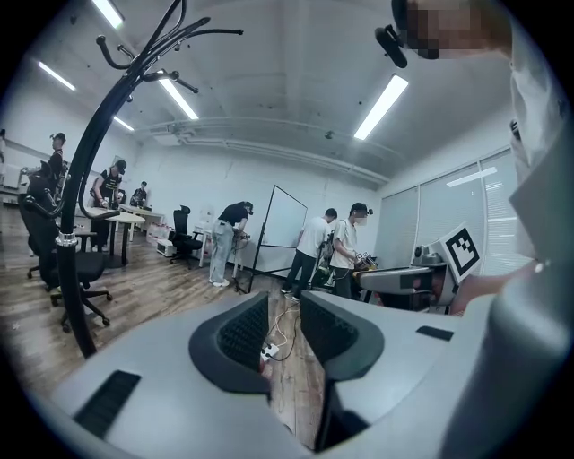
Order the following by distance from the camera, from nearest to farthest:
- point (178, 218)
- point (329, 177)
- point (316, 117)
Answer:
point (178, 218) → point (316, 117) → point (329, 177)

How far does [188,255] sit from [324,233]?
2868 millimetres

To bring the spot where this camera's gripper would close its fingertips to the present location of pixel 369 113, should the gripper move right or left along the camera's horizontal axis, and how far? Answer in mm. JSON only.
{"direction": "right", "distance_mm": 1103}

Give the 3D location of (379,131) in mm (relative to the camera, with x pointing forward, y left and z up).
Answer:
(2151, -1958, 2049)

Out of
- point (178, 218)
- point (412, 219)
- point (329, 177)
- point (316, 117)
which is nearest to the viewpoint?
point (412, 219)

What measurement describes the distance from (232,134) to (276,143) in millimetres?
1180

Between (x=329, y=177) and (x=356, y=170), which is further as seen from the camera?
(x=329, y=177)

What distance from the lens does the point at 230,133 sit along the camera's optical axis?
2.899 meters

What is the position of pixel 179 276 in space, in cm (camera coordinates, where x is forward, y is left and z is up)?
(172.8, 166.5, -75.3)

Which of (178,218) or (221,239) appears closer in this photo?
(221,239)

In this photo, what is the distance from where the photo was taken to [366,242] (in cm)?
292.9

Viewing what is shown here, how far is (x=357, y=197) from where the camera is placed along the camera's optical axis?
3.201 metres

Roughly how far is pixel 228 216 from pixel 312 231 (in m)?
1.370

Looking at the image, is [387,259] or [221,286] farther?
[387,259]

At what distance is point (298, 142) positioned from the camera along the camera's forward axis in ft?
9.909

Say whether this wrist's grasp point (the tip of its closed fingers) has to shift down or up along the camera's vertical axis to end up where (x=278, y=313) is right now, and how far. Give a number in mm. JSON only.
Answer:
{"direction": "down", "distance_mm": 1088}

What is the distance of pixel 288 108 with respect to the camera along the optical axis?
2425 mm

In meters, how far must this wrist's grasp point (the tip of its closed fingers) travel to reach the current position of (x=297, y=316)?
1.951

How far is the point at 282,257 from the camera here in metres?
3.018

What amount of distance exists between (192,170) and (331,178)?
3.699 metres

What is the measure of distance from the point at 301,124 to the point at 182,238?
9.736ft

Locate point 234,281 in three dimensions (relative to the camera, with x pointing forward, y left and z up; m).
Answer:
(2.263, 0.938, -0.950)

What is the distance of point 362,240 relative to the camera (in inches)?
115.72

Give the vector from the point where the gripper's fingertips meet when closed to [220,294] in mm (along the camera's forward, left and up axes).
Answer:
(1575, 942, -878)

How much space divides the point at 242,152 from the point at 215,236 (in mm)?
2459

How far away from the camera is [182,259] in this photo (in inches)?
93.58

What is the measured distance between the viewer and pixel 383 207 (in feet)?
9.270
